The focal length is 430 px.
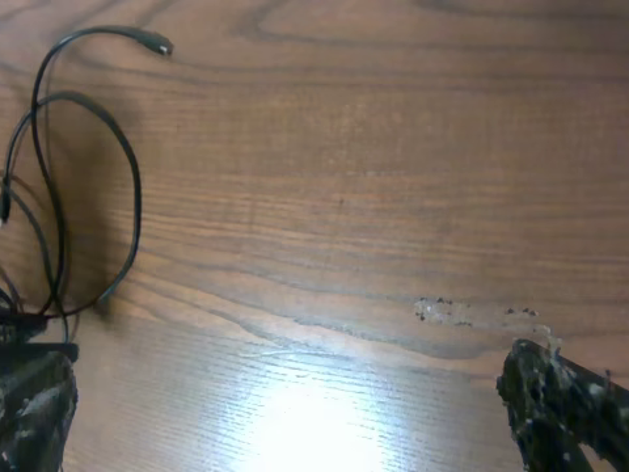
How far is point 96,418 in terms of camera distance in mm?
375

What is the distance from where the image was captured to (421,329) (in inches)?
11.76

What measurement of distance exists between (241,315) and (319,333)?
64 millimetres

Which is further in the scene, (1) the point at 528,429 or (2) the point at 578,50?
(2) the point at 578,50

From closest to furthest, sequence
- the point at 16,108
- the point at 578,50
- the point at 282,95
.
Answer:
the point at 578,50
the point at 282,95
the point at 16,108

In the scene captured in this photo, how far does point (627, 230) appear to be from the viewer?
0.878ft

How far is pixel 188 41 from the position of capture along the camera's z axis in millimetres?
345

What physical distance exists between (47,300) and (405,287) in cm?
32.8

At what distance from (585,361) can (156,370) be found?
315 millimetres

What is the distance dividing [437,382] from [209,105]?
270 mm

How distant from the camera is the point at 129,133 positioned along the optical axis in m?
0.361

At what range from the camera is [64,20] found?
14.95 inches

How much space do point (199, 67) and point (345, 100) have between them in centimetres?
12.7

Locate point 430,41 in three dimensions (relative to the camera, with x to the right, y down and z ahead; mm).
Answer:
(78, -133, 295)

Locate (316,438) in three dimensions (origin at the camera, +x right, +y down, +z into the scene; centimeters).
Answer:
(0.1, 15.2, 31.9)

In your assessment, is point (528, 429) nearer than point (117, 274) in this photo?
Yes

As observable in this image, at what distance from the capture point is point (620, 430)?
0.066 m

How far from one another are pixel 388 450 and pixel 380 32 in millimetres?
296

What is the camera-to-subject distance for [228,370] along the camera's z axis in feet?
1.109

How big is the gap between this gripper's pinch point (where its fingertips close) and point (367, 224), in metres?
0.222

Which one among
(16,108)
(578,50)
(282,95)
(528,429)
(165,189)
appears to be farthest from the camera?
(16,108)

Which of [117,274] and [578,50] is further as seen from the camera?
[117,274]

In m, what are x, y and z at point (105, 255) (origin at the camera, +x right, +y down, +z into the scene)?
(-0.189, 0.017, 0.369)

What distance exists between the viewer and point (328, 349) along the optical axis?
0.316 meters

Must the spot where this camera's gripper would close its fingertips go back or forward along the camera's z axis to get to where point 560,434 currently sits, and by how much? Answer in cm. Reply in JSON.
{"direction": "back", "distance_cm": 2.1}

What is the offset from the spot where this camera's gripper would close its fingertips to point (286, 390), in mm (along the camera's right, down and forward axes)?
(-14, 84, 231)

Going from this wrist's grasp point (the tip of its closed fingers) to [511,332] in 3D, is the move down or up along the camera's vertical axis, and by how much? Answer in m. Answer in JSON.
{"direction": "down", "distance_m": 0.028}
